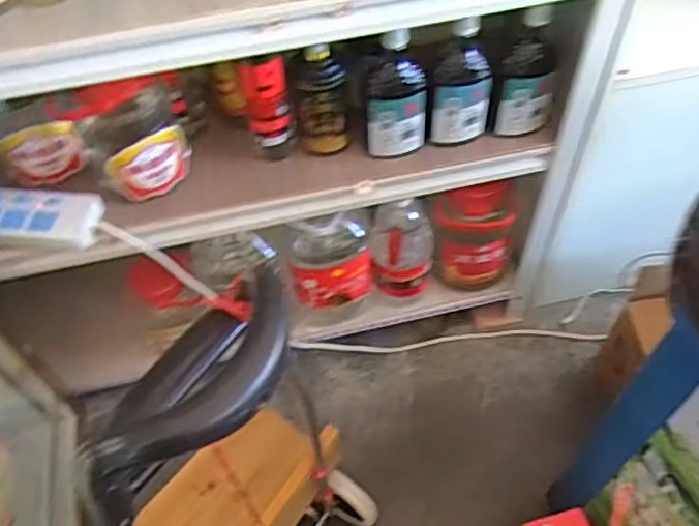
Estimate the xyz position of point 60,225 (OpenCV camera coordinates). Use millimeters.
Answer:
(-399, -52, 921)

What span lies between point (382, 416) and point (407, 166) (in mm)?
540

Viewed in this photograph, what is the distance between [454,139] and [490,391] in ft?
1.86

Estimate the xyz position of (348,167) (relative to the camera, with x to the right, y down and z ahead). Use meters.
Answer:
(-0.001, -0.148, 1.033)

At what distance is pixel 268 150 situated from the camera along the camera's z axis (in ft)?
3.34

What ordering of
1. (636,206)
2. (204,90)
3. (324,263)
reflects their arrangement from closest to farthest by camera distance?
(204,90)
(324,263)
(636,206)

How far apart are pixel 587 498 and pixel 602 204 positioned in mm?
613

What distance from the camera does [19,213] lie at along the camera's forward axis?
94.2 cm

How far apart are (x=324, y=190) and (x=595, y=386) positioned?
682 millimetres

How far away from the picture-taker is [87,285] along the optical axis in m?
1.30

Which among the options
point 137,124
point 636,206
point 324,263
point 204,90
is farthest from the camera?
point 636,206

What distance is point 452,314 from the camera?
1.42 meters

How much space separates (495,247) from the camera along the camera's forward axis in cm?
123.5

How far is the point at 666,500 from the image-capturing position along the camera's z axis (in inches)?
30.71

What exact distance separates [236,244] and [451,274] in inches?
17.13

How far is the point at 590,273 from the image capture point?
4.645ft

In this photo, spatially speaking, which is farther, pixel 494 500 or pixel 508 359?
pixel 508 359

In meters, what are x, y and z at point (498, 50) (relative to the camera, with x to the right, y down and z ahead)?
(0.201, -0.286, 0.897)

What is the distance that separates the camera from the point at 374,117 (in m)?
0.94

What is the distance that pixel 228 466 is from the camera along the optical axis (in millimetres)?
1094

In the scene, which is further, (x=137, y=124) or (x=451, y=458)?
(x=451, y=458)

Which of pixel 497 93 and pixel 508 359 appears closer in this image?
pixel 497 93

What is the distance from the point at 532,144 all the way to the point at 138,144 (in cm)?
58.2
